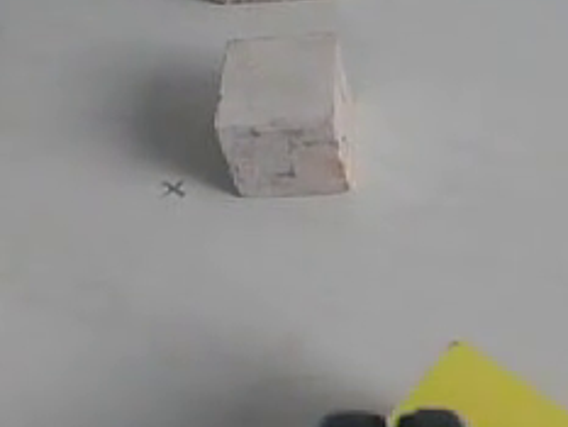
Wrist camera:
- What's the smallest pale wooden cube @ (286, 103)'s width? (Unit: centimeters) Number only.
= 4.3
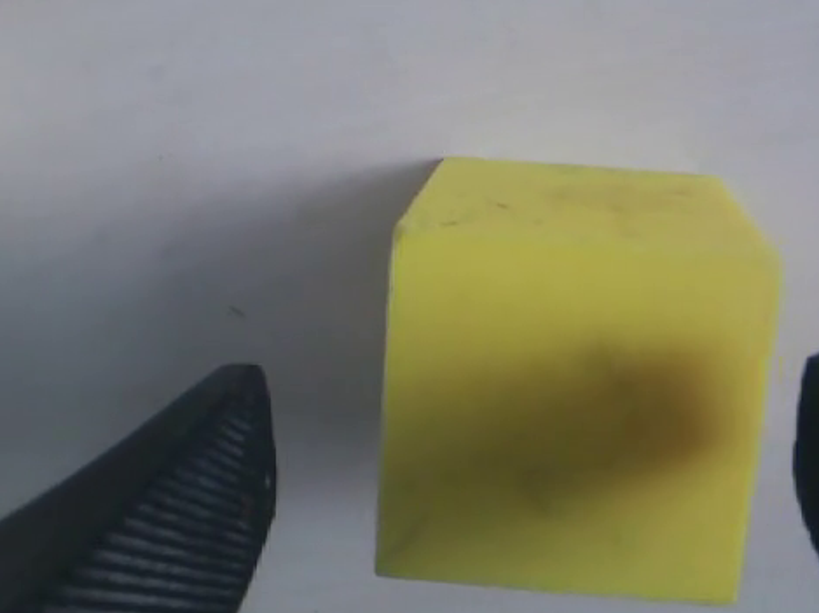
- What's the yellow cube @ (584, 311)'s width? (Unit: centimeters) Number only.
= 5.9
